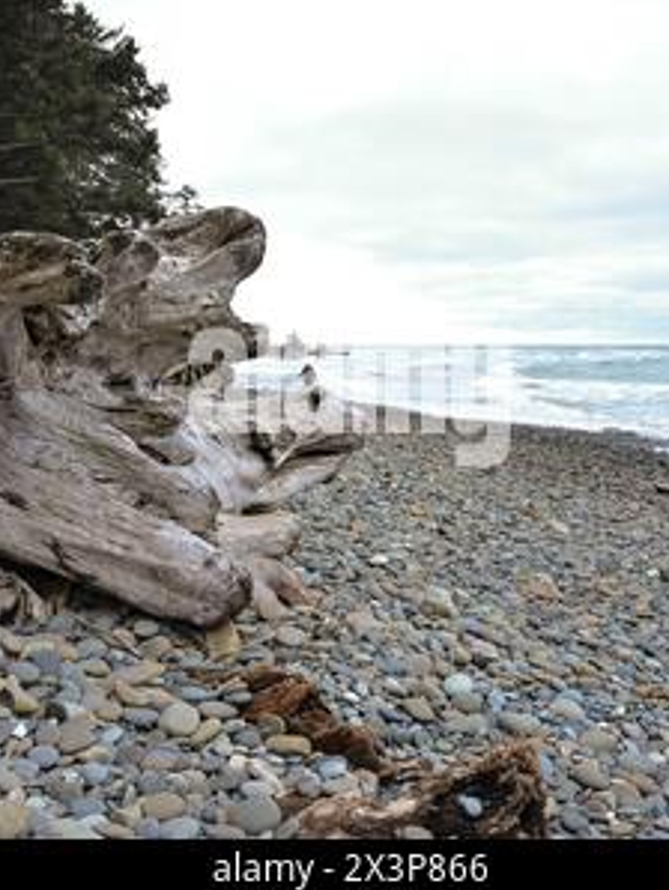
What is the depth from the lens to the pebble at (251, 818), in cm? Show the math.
Edges: (227, 815), (282, 815)
Actual size across the line of sight ≈ 15.5 cm
Size in pixels = 282 − 227 = 55 px
Focal length ≈ 820 px
Distance from the camera = focal length × actual size ÷ size in pixels = 820 × 15.5 ÷ 55 = 231.1 cm
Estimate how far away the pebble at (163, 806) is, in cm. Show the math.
Edges: (141, 809), (186, 802)
Actual size across the line of sight ≈ 12.7 cm
Size in pixels = √((186 − 141)² + (809 − 802)²) = 46 px
Distance from the camera = focal length × actual size ÷ size in pixels = 820 × 12.7 ÷ 46 = 226.4 cm
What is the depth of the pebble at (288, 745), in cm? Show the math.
Edges: (265, 743), (311, 746)
Actual size across the line of sight ≈ 15.1 cm
Size in pixels = √((311 − 265)² + (746 − 743)²) = 46 px
Distance from the camera = focal length × actual size ÷ size in pixels = 820 × 15.1 ÷ 46 = 269.2 cm
